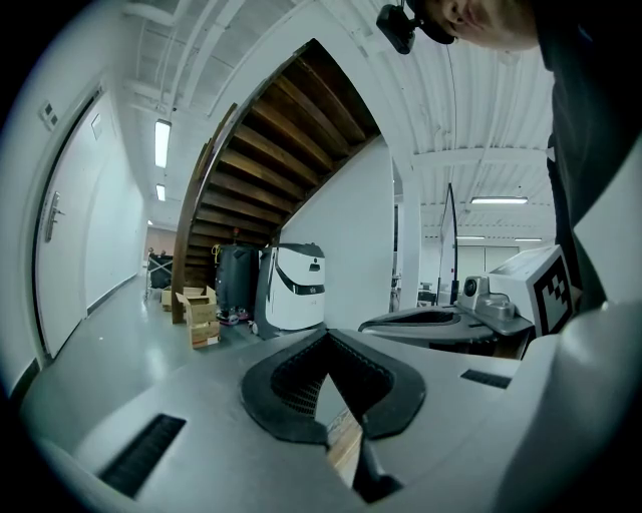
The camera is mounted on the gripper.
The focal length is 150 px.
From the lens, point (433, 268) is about 527 cm away.
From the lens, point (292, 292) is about 138 cm away.
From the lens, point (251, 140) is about 114 cm away.
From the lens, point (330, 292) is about 179 cm away.
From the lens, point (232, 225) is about 189 cm away.
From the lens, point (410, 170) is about 187 cm away.
